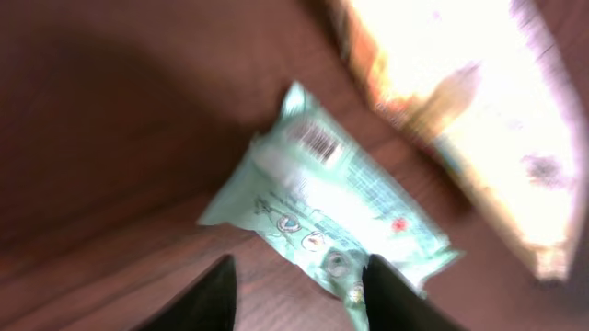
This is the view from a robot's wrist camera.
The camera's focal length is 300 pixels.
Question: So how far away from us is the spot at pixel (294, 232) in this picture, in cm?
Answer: ~14.5 cm

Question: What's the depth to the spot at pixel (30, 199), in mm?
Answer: ~129 mm

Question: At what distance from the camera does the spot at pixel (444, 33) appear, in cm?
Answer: ~15.7 cm

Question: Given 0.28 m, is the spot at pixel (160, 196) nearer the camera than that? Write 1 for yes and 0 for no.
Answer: 1

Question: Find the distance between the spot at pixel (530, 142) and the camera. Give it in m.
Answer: ~0.165 m

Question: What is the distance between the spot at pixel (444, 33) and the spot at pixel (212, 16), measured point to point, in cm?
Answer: ~12.6 cm

